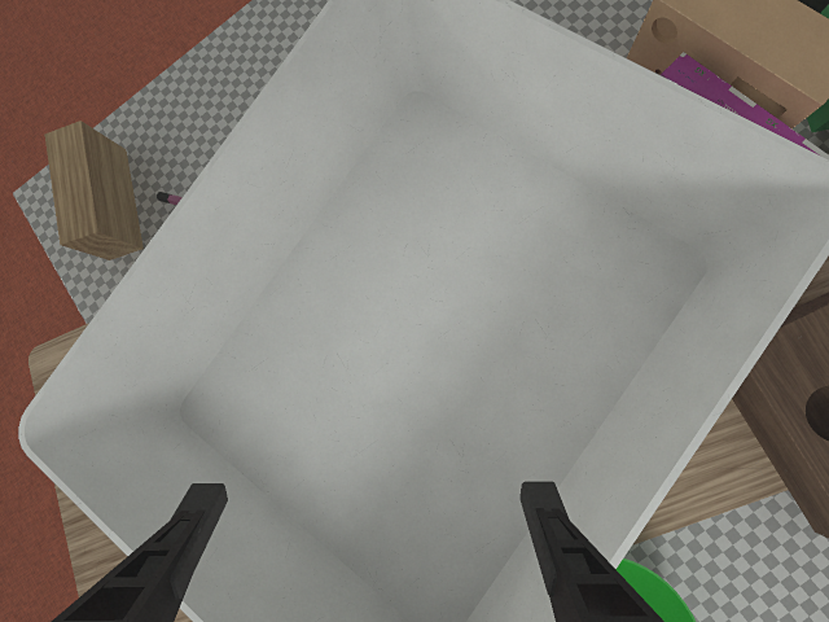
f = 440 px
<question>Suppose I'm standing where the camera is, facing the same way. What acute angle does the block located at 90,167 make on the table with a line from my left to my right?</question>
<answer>74°</answer>
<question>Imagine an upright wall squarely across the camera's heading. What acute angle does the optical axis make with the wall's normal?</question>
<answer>78°</answer>
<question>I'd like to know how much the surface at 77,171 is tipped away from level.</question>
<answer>0°</answer>
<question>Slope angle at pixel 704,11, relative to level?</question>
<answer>0°</answer>
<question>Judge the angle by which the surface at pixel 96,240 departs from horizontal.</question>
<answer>89°</answer>
